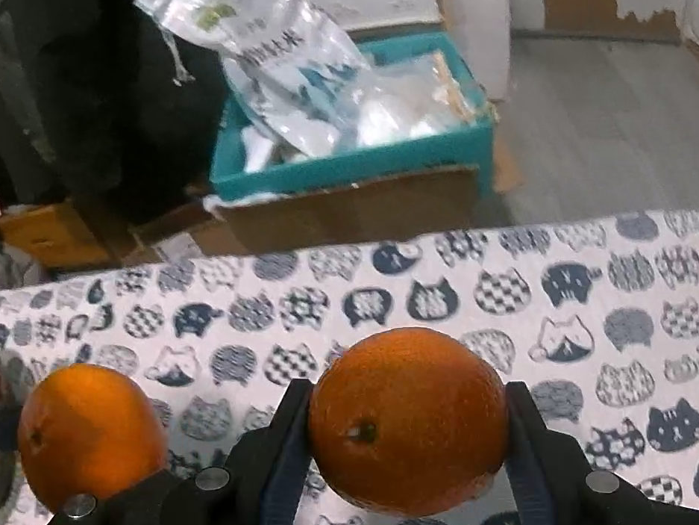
Which way in the image, up or down, should the robot move the teal box @ 470,144 to put it at the small orange @ 408,423?
(A) up
(B) down
B
Considering the gripper fingers open to 3.3 centimeters, is the small orange @ 408,423 narrow enough to fit between them?
(A) No
(B) Yes
A
to bring the teal box @ 470,144 to the small orange @ 408,423, closer to camera or farther from camera?
(A) closer
(B) farther
A
